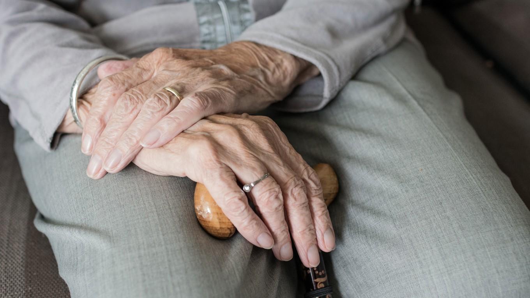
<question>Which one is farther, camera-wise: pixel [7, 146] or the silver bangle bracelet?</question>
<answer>Pixel [7, 146] is the more distant one.</answer>
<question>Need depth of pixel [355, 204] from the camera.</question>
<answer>Close to 0.451 m.</answer>
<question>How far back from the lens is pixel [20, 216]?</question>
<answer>Roughly 0.519 m.</answer>
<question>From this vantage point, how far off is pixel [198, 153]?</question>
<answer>Maybe 0.389 m.</answer>
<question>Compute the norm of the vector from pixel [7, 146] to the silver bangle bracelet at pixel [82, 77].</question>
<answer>Around 0.209 m.</answer>
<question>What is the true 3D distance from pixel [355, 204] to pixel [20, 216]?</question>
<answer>That's roughly 0.333 m.</answer>
